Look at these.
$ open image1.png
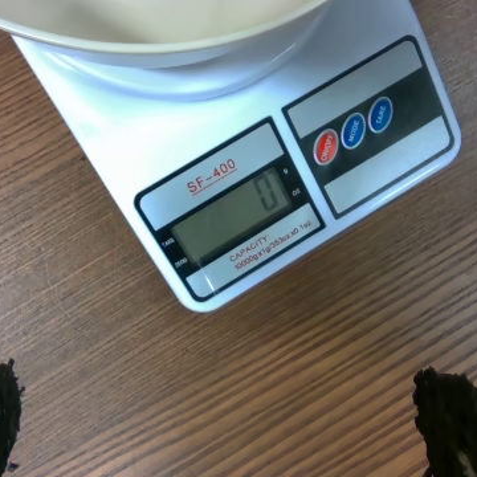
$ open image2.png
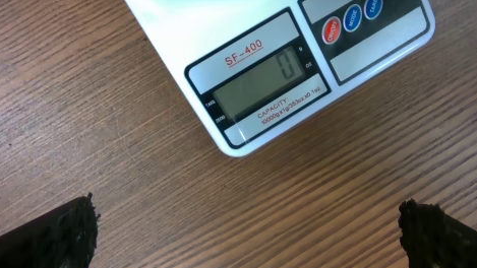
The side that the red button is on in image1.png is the right.
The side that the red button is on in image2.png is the right.
